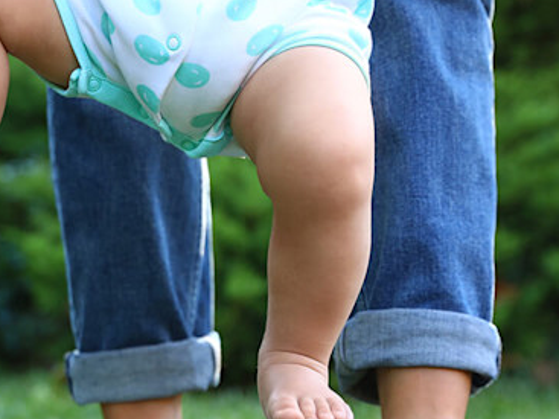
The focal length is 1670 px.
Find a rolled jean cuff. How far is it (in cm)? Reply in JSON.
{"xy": [415, 346], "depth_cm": 142.7}
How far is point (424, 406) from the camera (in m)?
1.437
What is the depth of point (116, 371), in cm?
162.0
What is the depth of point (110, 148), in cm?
159.4
